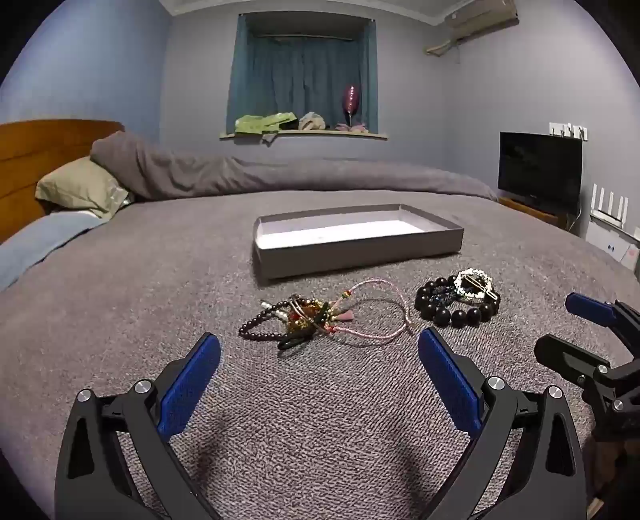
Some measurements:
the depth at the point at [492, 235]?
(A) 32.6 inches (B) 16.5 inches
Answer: (B)
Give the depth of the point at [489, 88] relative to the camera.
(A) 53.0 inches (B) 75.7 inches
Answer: (A)
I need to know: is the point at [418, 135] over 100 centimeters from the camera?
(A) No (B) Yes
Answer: (B)
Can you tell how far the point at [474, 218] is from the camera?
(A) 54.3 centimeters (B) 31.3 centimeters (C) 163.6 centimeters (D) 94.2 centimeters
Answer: (A)
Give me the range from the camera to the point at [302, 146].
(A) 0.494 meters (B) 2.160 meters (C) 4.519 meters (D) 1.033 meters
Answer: (B)
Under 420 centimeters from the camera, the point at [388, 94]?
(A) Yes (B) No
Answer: (A)
